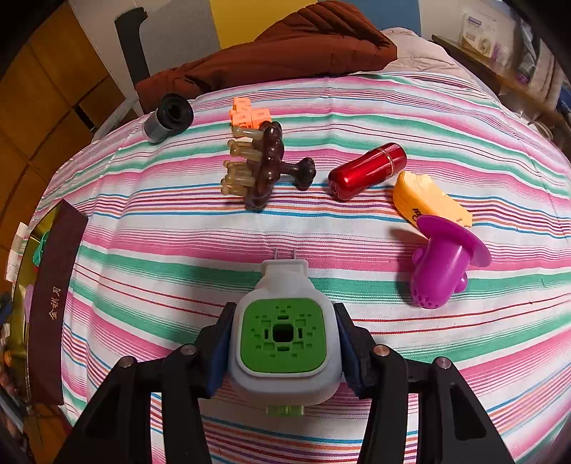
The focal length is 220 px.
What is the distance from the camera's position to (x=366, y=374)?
2.56 inches

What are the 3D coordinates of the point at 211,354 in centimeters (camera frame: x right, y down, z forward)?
(-2.8, 4.0, 7.3)

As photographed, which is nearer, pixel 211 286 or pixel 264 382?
pixel 264 382

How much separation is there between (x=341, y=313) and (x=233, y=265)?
0.082m

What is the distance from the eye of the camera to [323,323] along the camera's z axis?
8.9cm

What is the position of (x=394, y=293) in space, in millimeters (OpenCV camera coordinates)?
(70, 28, 124)

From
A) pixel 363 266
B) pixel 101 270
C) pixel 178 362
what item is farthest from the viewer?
pixel 101 270

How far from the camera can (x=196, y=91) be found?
1.005 ft

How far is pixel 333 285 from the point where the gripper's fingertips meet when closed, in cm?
3.3

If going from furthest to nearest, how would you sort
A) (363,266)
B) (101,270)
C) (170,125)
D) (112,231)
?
1. (170,125)
2. (112,231)
3. (101,270)
4. (363,266)

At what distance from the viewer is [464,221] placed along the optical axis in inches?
4.48

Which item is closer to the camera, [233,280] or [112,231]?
[233,280]

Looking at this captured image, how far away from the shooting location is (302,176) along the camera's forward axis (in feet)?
0.514

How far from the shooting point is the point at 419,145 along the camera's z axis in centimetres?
17.2

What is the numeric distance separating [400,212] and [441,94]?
0.273 m

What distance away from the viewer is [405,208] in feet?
0.453

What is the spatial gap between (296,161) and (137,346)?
0.203 metres

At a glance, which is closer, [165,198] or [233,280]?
[233,280]

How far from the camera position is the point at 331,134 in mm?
190

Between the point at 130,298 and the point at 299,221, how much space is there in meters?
0.154

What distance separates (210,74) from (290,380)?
41.3 cm

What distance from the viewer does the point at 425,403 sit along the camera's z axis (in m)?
0.053

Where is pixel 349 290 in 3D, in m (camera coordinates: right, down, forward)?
(0.040, 0.026, 0.130)

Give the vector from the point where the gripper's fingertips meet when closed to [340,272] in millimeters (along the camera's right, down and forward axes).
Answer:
(34, -22, 7)

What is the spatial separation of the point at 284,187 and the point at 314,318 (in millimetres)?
116

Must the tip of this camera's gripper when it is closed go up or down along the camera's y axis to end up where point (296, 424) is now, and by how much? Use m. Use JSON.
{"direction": "down", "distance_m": 0.065}

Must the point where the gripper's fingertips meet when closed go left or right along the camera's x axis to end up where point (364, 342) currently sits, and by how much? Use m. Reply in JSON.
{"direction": "right", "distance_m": 0.032}
